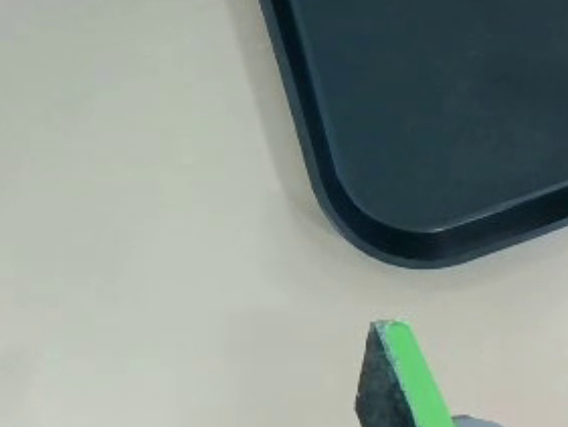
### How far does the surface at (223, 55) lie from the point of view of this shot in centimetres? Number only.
31.3

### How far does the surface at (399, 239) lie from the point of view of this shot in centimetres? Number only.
33.9

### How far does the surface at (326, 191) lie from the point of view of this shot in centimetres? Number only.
32.2

